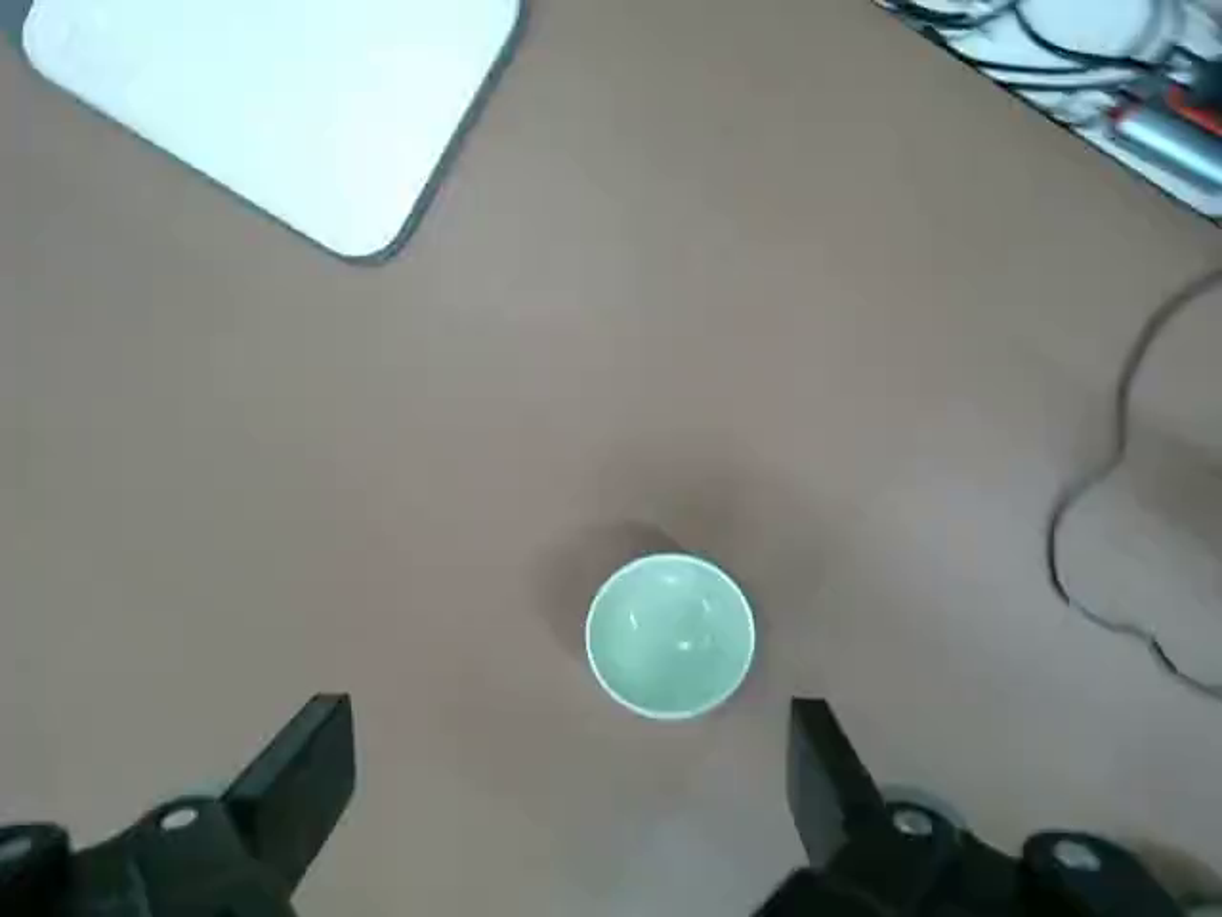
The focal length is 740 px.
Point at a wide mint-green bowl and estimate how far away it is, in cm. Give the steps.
Pixel: (669, 625)
Opposite edges: (587, 637), (753, 637)
Size in the image = 753 − 587 = 166 px
Real size ≈ 12.2 cm
Depth = focal length × real size / size in the image = 740 × 12.2 / 166 = 54.4 cm
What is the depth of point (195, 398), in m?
0.57
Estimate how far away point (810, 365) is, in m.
0.56
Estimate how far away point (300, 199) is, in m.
0.55
